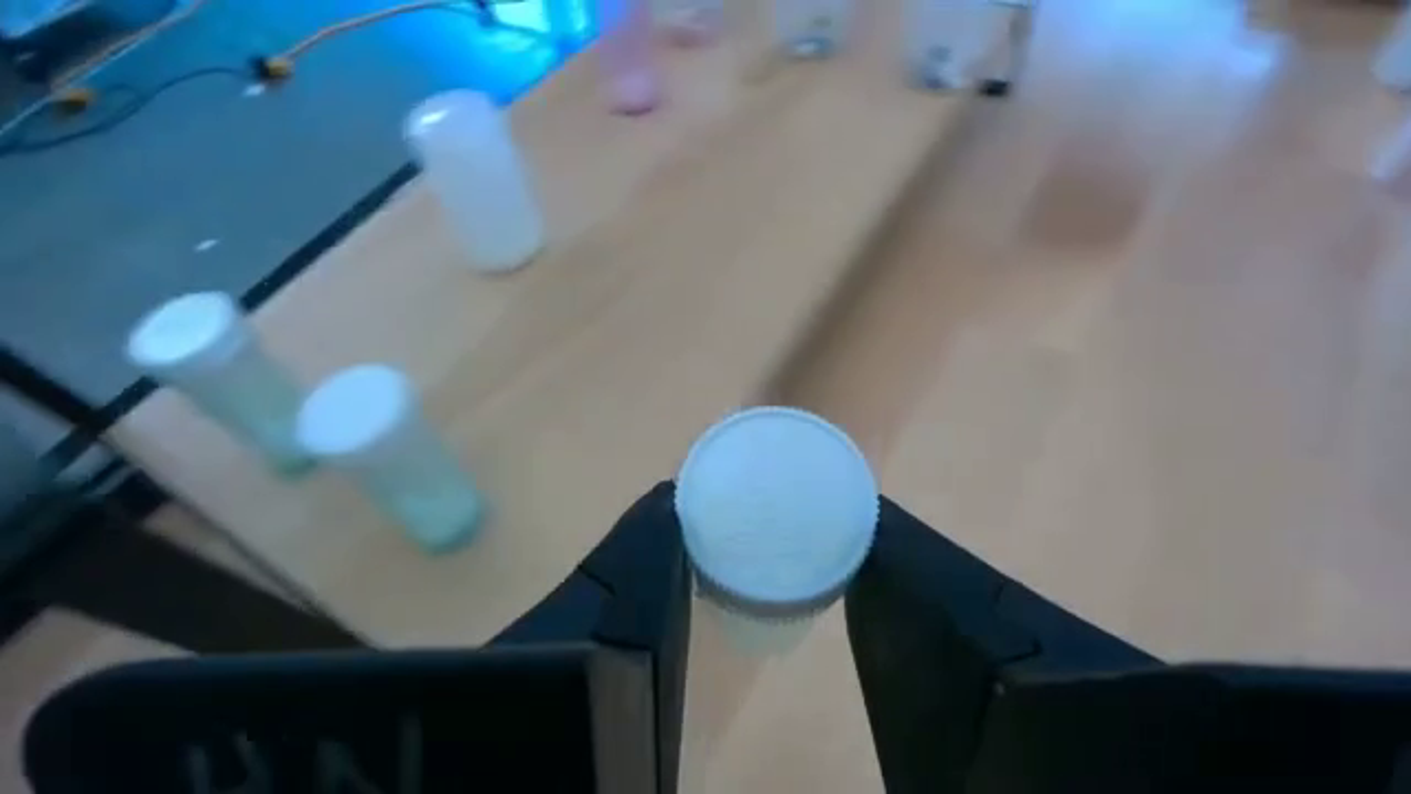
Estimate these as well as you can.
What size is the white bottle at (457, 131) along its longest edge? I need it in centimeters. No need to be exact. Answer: about 7 cm
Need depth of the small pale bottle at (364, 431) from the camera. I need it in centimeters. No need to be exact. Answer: about 17 cm
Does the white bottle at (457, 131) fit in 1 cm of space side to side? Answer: nope
